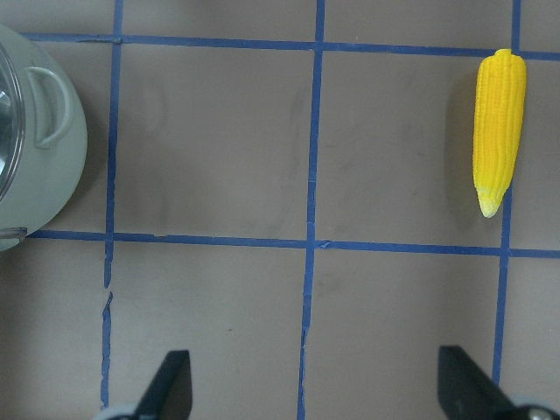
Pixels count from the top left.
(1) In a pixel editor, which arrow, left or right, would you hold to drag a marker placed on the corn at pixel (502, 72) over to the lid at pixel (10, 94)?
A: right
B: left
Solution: B
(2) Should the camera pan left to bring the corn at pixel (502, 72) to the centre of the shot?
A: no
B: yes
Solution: A
